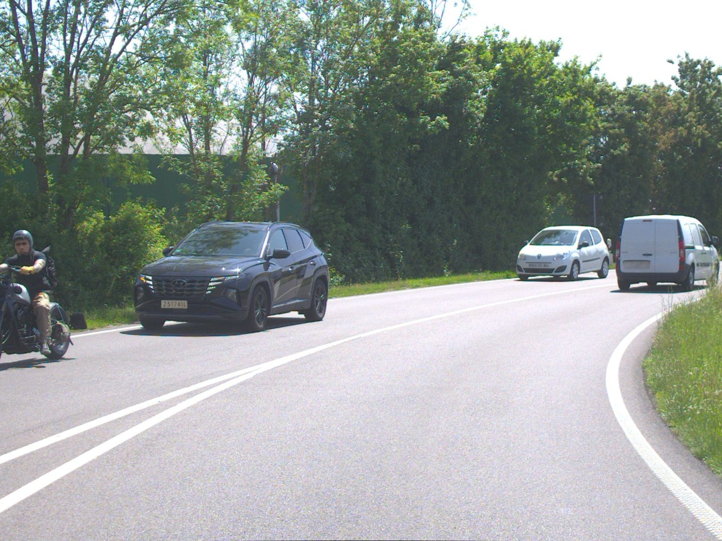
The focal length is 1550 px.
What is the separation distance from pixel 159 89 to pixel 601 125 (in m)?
23.9

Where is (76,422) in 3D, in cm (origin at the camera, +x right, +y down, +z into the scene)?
(-223, 118, 1212)

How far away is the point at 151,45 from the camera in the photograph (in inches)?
1175

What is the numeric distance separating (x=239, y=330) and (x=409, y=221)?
65.9 feet

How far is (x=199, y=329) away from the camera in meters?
22.6

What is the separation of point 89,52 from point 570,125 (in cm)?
2521

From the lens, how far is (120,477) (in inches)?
376

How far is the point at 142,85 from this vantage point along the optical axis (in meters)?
31.6

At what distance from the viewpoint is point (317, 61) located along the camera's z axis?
116 feet

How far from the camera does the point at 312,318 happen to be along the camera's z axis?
82.0 ft

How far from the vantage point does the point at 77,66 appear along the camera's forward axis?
28.2m

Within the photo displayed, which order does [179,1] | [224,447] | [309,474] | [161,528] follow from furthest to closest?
[179,1] > [224,447] > [309,474] > [161,528]

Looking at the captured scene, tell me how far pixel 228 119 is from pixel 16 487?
2686cm

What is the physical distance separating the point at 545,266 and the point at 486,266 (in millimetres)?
3533

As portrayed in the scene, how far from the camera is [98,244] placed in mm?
27999

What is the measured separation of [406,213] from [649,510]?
33934 mm

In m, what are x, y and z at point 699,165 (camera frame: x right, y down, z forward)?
(13.52, -4.17, 61.79)

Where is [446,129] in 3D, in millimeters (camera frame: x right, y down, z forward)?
(2289, -3789, 41646)

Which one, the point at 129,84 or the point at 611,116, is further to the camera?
the point at 611,116

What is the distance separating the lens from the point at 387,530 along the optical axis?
7.93 metres

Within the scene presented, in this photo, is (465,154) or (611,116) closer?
(465,154)

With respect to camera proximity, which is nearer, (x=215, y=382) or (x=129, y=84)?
(x=215, y=382)

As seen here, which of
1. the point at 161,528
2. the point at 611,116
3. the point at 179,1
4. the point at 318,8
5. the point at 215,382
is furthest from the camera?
the point at 611,116
